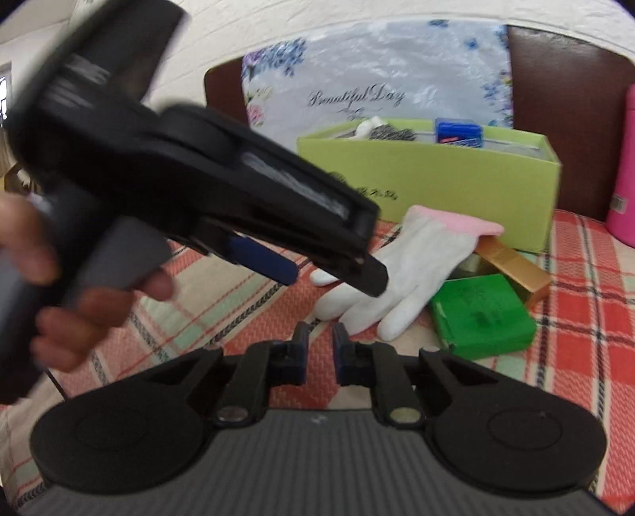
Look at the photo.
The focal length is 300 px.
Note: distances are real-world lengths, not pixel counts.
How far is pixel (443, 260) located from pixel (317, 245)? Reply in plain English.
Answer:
About 121mm apart.
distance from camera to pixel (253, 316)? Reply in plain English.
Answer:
About 211mm.
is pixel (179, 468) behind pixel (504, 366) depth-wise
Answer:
no
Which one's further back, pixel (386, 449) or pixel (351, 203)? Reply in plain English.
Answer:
Pixel (351, 203) is the more distant one.
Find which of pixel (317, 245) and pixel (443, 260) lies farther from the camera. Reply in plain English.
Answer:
Pixel (443, 260), by depth.
